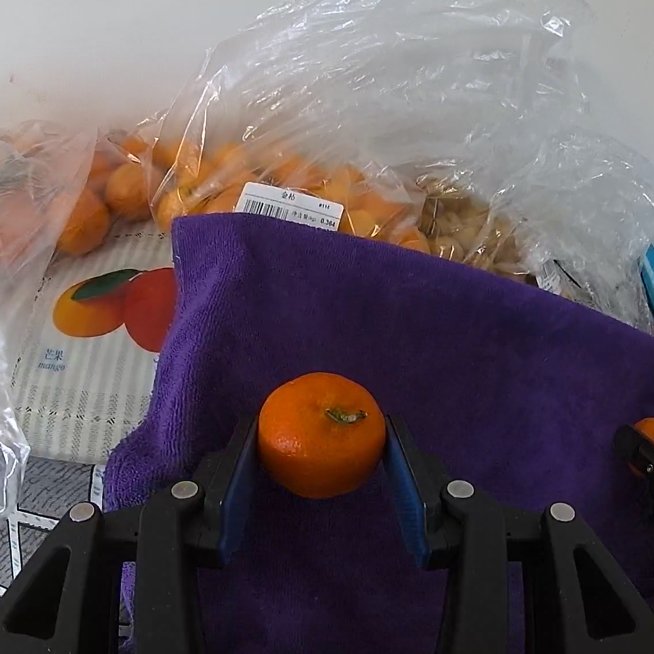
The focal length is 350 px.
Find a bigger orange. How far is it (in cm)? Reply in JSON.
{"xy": [322, 424], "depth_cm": 10.0}
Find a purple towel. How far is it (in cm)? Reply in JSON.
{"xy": [516, 383], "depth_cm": 17.7}
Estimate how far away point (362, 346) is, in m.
0.165
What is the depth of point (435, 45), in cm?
14.8
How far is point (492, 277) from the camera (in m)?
0.172
